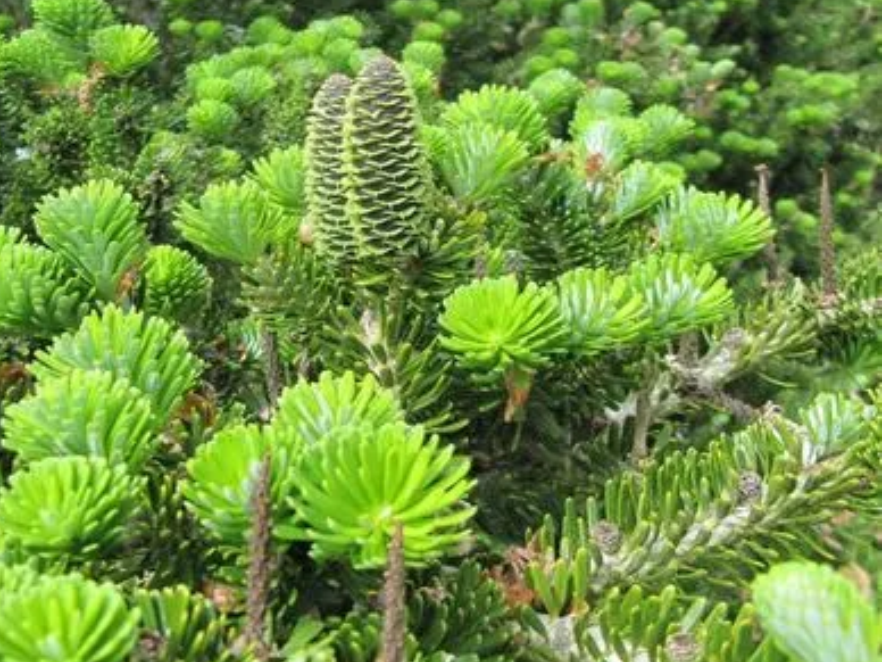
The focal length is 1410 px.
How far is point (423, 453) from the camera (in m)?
0.300
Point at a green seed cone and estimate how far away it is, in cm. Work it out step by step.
Location: (385, 164)
Opposite edges: (378, 55), (389, 262)
Size in the image = √((389 - 378)² + (262 - 55)²) = 207 px
Real size ≈ 5.8 cm
Distance = focal length × real size / size in the image = 1410 × 5.8 / 207 = 39.5 cm
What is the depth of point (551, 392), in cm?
42.1
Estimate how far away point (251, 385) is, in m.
0.470
